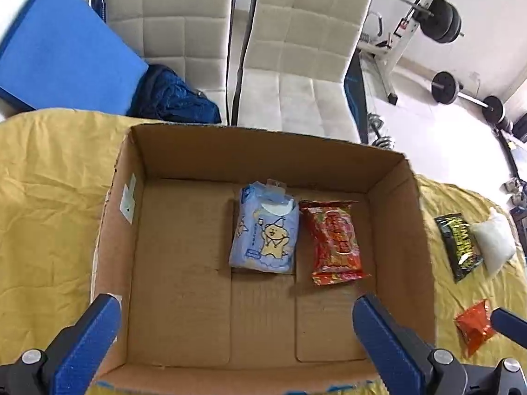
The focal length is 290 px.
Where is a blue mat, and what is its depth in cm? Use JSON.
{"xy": [57, 46], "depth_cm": 41.8}
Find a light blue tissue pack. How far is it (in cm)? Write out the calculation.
Pixel: (265, 233)
Endpoints: (259, 271), (273, 184)
Size in the image = √((273 - 259)² + (271 - 184)²) = 88 px
Actual size ≈ 10.2 cm
Distance from the camera = focal length · actual size / size in the image = 290 · 10.2 / 88 = 33.6 cm
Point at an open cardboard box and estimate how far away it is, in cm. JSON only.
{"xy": [405, 222], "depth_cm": 29.7}
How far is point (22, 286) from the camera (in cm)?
27.8
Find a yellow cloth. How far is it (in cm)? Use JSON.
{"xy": [10, 232], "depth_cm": 29.9}
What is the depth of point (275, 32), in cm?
79.1
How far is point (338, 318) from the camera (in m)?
0.32
